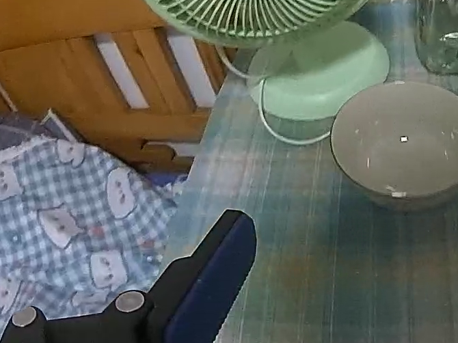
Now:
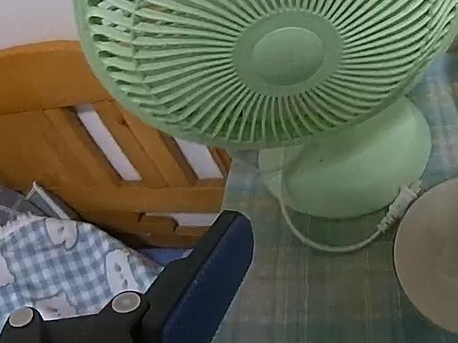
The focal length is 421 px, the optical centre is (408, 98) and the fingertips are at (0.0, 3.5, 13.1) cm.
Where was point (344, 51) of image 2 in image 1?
out of view
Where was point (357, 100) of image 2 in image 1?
[312, 5]
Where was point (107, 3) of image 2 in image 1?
out of view
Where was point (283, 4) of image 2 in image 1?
out of view
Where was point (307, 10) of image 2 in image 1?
out of view
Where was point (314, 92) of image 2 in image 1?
out of view
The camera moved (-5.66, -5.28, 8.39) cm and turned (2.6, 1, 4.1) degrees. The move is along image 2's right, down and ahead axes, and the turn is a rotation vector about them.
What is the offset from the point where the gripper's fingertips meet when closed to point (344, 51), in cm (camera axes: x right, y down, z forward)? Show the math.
In image 1: out of view, so can't triangulate
Estimated depth ~ 20.0 cm
Right of the camera = (x - centre x) * depth / focal length = (344 - 408) * 20.0 / 421 = -3.0 cm
Down from the camera = (y - centre y) * depth / focal length = (51 - 98) * 20.0 / 421 = -2.2 cm
From the fingertips = (right, down, depth) - fingertips = (-3.0, -2.2, 20.0) - (0.0, 3.5, 13.1) = (-3.0, -5.7, 6.9) cm
Would the fingertips close on that exact spot? no
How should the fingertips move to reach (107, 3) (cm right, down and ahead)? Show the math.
In image 1: out of view, so can't triangulate
Estimated depth ~ 15.6 cm
Right of the camera ~ -14.1 cm
Down from the camera ~ -4.4 cm
From the fingertips = (right, down, depth) - fingertips = (-14.1, -4.4, 15.6) - (0.0, 3.5, 13.1) = (-14.1, -7.9, 2.5) cm
Would the fingertips close on that exact spot? no
